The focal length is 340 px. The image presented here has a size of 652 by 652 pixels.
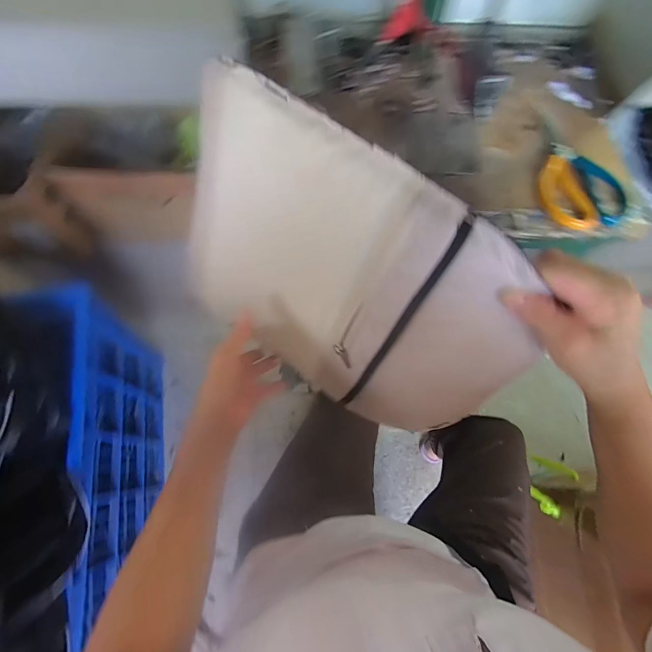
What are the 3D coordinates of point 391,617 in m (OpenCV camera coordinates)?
(0.044, 0.198, 0.233)

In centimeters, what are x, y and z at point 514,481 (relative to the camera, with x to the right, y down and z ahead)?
(29.3, 24.2, 53.3)

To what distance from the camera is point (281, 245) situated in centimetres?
32.7

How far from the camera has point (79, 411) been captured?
624mm

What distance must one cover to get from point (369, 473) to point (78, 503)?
0.474 metres

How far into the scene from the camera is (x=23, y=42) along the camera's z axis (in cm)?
104.3

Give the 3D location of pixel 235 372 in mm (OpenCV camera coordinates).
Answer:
(-84, 43, 318)

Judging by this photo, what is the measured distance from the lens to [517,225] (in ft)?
1.297

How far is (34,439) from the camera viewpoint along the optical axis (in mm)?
564

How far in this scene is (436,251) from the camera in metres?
0.242

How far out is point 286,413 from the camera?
1.775 feet

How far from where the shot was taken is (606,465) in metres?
0.279

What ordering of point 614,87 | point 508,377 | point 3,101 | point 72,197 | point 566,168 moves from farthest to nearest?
point 3,101, point 72,197, point 614,87, point 566,168, point 508,377

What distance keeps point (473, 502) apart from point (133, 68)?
170.0 centimetres

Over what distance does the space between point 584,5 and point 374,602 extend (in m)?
0.769

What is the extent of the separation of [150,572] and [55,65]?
1543 millimetres

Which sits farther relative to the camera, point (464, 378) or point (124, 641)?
point (464, 378)

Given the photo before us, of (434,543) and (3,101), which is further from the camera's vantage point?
(3,101)

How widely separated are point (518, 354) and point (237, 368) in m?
0.247

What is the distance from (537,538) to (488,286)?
61.4cm

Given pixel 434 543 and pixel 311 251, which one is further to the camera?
pixel 434 543

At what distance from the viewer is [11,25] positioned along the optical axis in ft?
3.316

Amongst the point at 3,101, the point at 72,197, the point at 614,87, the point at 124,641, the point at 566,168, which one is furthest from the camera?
the point at 3,101
